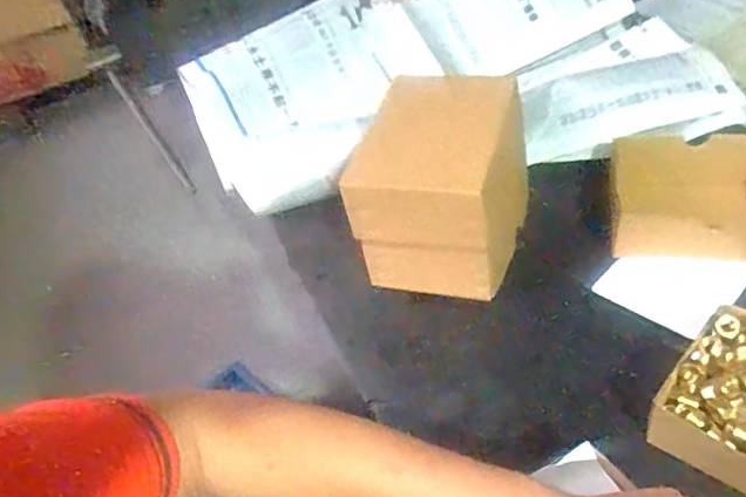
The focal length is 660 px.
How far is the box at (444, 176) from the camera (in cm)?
59.1
